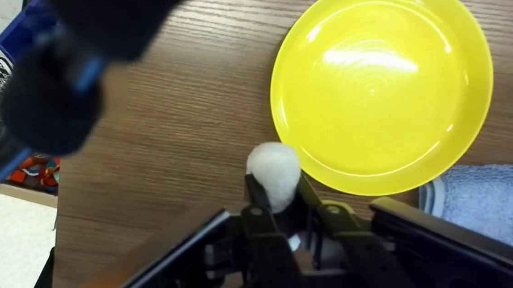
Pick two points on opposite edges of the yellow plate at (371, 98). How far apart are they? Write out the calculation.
Actual size ≈ 18.6 cm
Opposite edges: (269, 95), (491, 95)
Size in the image = 491 - 269 = 222 px
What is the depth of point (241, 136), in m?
0.31
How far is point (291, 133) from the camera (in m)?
0.30
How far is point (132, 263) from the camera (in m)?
0.10
